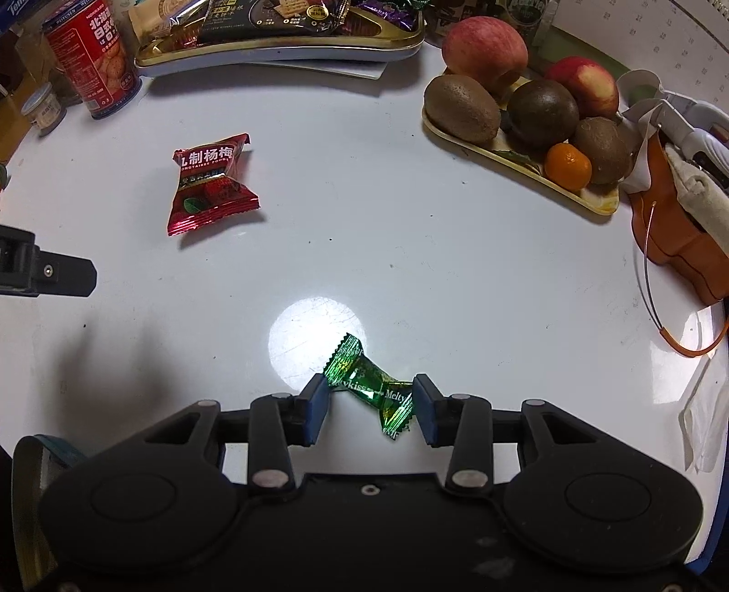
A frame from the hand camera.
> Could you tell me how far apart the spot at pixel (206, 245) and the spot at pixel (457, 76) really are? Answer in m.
0.222 m
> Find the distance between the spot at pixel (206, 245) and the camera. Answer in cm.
21.0 cm
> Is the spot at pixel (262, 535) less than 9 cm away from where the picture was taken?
yes
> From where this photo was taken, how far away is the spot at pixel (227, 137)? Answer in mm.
242 mm
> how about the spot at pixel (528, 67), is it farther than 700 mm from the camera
no
